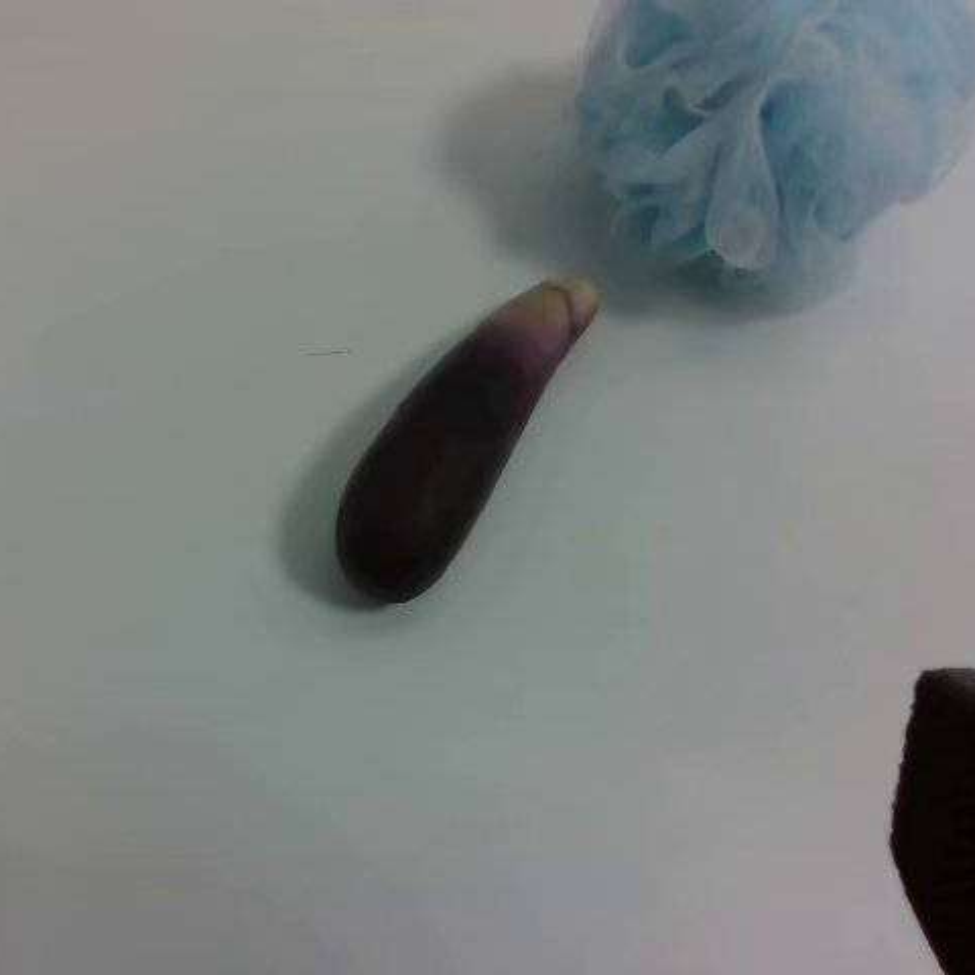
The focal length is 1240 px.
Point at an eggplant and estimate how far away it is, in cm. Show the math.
Position in the image: (449, 449)
Opposite edges: (404, 398), (508, 458)
Size in pixels = √((508 − 404)² + (458 − 398)²) = 120 px
Actual size ≈ 3.9 cm
Depth = focal length × actual size ÷ size in pixels = 1240 × 3.9 ÷ 120 = 40.3 cm
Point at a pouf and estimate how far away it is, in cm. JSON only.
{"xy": [764, 122], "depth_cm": 40.6}
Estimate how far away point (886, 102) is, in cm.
40.7
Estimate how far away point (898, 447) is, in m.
0.442
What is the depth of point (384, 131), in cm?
52.2
